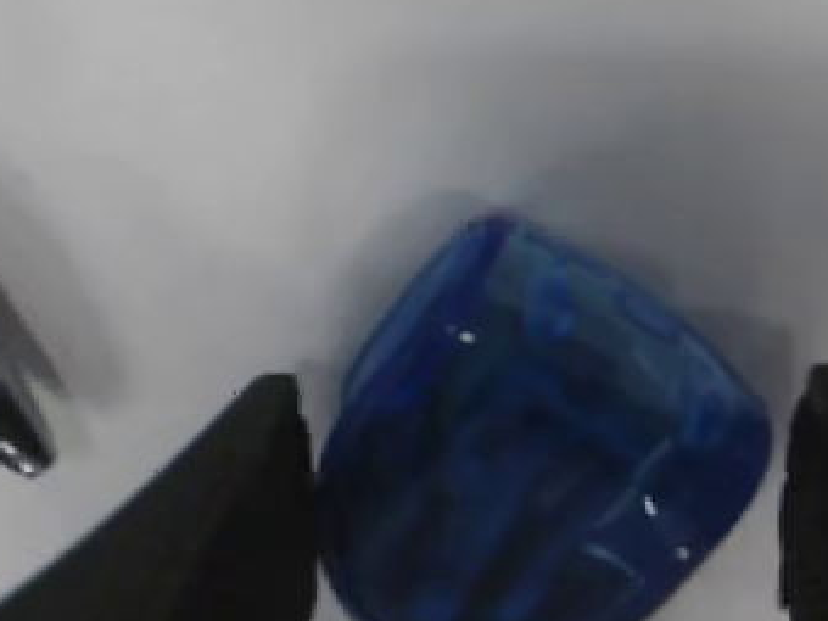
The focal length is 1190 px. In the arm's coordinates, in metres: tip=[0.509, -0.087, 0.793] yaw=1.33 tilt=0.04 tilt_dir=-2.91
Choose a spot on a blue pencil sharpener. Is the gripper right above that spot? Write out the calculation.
Blue pencil sharpener: pixel (536, 456)
Spot straight below the gripper: (542, 403)
Offset right in the picture: about 0.000 m
Offset up in the picture: about 0.001 m
Picture right, in the arm's axes = (cos(yaw), sin(yaw)) = (cos(1.33), sin(1.33)) = (0.238, 0.971)
Picture up, in the arm's axes = (-sin(yaw), cos(yaw)) = (-0.971, 0.238)
Move = offset right * picture right + offset up * picture up = 0.000 * (0.238, 0.971) + 0.001 * (-0.971, 0.238) = (-0.001, 0.000) m
Target = tip + move = (0.509, -0.087) + (-0.001, 0.000) = (0.508, -0.087) m
Distance to move = sqrt((-0.001)^2 + 0.000^2) = 0.001 m
Lined up (within 0.02 m)? 0.001 < 0.02, so yes
